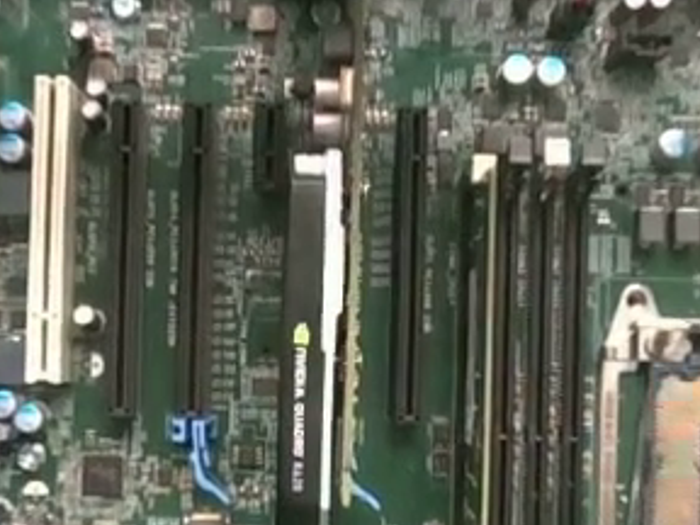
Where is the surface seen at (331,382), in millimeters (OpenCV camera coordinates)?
(-4, 26, 208)

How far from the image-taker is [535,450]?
277 mm

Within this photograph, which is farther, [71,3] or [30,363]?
[71,3]

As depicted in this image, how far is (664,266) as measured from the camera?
11.30 inches

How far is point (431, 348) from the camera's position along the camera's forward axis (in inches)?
11.01

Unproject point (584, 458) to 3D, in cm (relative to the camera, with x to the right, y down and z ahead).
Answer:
(6.8, 5.7, 27.9)

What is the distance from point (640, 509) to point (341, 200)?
0.450ft

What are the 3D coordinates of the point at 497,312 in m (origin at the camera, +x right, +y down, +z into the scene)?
(0.042, 0.015, 0.279)

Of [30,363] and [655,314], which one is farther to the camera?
[655,314]

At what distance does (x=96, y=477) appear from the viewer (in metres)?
0.27

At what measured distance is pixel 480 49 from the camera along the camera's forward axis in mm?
290

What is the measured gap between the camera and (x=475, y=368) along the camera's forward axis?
0.28 metres

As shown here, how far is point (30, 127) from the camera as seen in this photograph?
0.28m

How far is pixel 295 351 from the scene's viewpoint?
20.6cm

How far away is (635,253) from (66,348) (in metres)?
0.17

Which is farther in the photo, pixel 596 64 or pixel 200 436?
pixel 596 64

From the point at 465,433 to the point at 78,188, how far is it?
0.13 metres

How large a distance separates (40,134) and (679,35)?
0.619 feet

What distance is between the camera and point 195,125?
0.916 feet

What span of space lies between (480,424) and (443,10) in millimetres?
122

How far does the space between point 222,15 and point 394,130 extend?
6.1cm
